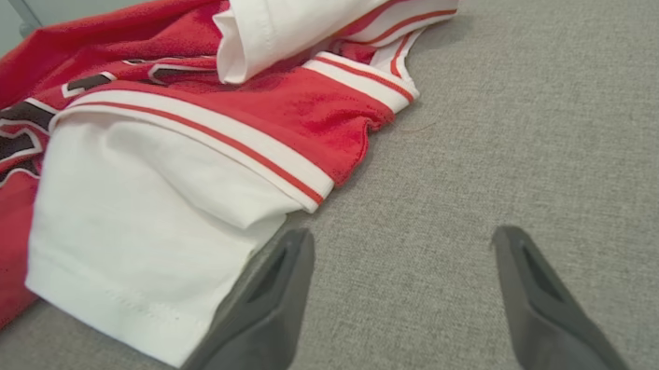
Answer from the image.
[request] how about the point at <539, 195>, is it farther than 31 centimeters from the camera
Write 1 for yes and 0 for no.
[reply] 0
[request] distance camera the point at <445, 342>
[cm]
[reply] ~13.8 centimeters
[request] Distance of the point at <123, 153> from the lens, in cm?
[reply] ~20.8 centimeters
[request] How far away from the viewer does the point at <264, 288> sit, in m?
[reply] ~0.087 meters
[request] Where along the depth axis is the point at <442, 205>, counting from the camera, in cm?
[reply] ~17.4 centimeters
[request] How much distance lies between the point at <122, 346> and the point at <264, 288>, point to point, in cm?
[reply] ~12.5 centimeters
